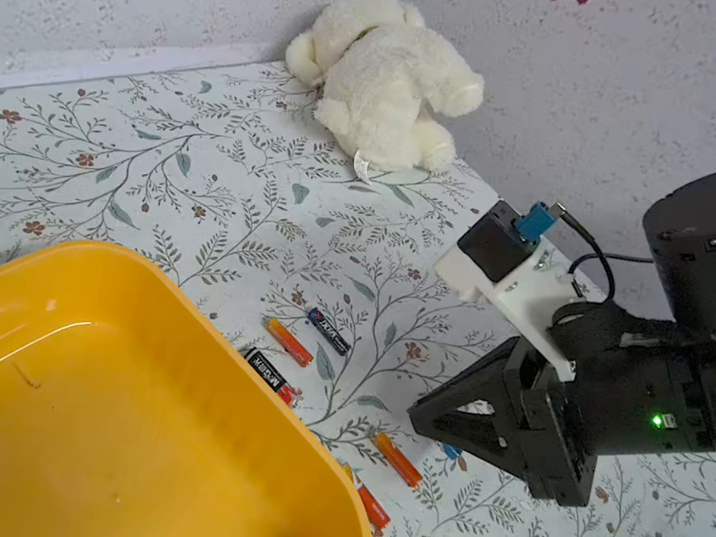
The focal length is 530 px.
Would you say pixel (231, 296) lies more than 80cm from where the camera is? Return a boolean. False
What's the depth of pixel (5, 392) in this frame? 27.1cm.
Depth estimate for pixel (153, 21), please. 53.2cm.
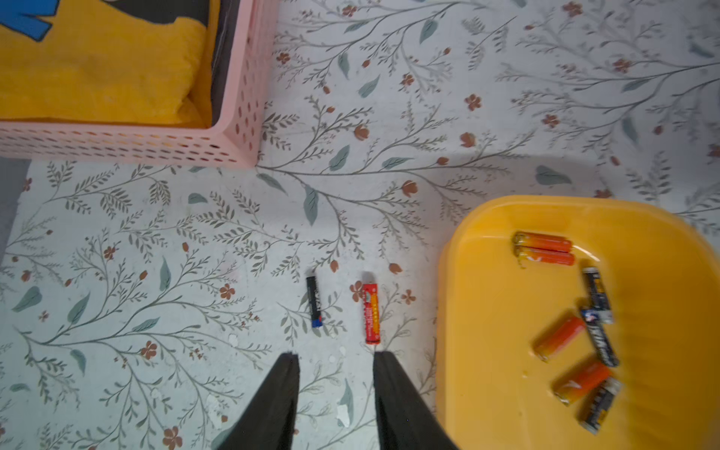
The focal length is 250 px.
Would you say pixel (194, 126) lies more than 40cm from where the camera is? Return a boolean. False
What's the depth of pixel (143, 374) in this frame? 24.0cm.
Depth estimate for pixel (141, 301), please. 25.4cm.
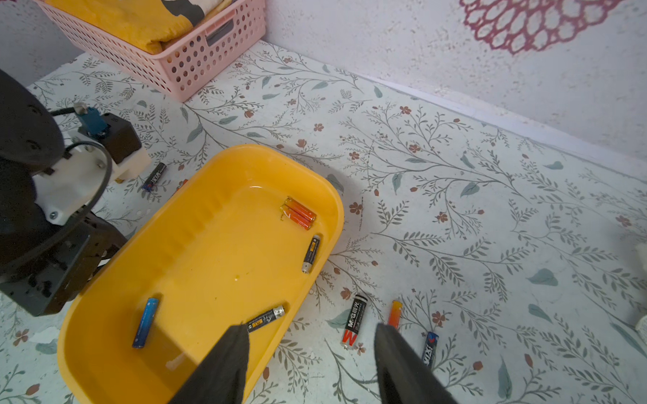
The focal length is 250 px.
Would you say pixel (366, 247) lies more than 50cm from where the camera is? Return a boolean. False
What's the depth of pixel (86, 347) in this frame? 19.4cm.
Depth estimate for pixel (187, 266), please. 27.2cm.
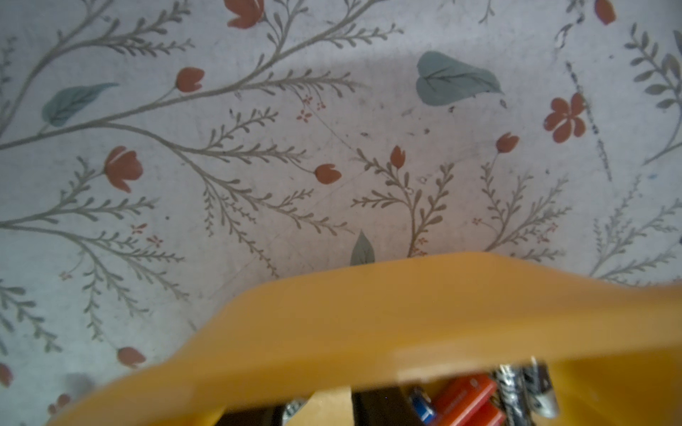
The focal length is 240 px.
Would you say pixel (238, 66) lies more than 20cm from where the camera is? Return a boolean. False
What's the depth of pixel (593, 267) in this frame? 10.8cm.
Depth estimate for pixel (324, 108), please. 9.8cm.
